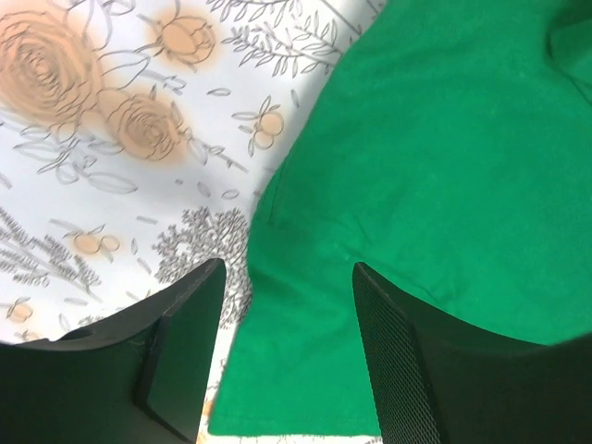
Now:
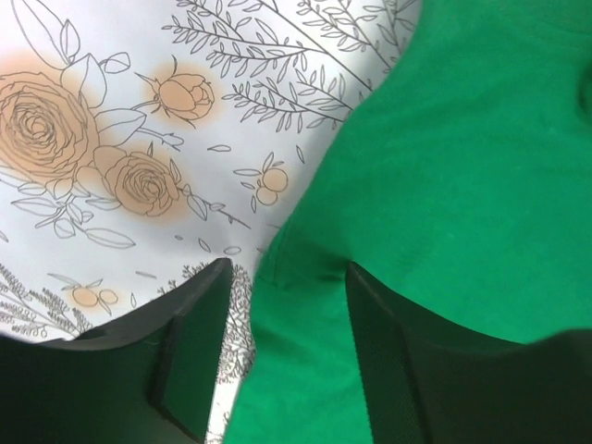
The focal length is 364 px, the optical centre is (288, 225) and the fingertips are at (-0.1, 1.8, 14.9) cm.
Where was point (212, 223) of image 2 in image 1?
[211, 167]
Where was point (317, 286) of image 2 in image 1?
[310, 227]
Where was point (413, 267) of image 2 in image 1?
[398, 208]
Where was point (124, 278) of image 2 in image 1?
[125, 224]
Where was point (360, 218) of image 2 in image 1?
[350, 160]
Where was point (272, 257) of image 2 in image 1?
[268, 200]
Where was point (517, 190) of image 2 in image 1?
[493, 133]
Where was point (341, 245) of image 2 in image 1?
[333, 187]
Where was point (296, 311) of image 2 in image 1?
[290, 253]
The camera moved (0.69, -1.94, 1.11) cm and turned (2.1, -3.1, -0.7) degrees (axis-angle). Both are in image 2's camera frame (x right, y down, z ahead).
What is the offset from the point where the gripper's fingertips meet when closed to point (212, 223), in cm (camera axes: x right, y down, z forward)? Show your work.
Match in image 1: (211, 167)
Lens distortion: small
Corrected for the turn = (211, 167) rotated by (-2.1, 3.1, 0.7) degrees = (232, 180)
Disparity in y = 180 - 223 = -43 px
Pixels from centre = 180 - 225 = -45 px
Depth = (focal length · move down - pixels from centre · move ahead) / disparity = (364 · (-1.94) - (-45) · 1.11) / (-43) = (-706.16 - (-49.95)) / (-43) = -656.21 / (-43) = 15.3 cm
Right of the camera = (x - centre x) · depth / focal length = (212 - 288) · 15.3 / 364 = -3.2 cm
Down from the camera = (y - centre y) · depth / focal length = (223 - 225) · 15.3 / 364 = -0.1 cm
From the fingertips = (right, down, depth) - fingertips = (-3.2, -0.1, 15.3) - (-0.1, 1.8, 14.9) = (-3.1, -1.9, 0.4) cm
Between the fingers? no
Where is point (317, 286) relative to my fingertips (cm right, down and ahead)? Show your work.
Match in image 1: (310, 227)
Lens distortion: small
Corrected for the turn = (310, 227) rotated by (-2.1, 3.1, 0.7) degrees = (330, 241)
Disparity in y = 241 - 286 = -45 px
Pixels from centre = 241 - 225 = 16 px
Depth = (focal length · move down - pixels from centre · move ahead) / disparity = (364 · (-1.94) - 16 · 1.11) / (-45) = (-706.16 - 17.76) / (-45) = -723.92 / (-45) = 16.1 cm
Right of the camera = (x - centre x) · depth / focal length = (317 - 288) · 16.1 / 364 = 1.3 cm
Down from the camera = (y - centre y) · depth / focal length = (286 - 225) · 16.1 / 364 = 2.7 cm
From the fingertips = (right, down, depth) - fingertips = (1.3, 2.7, 16.1) - (-0.1, 1.8, 14.9) = (1.4, 0.9, 1.2) cm
Between the fingers? maybe
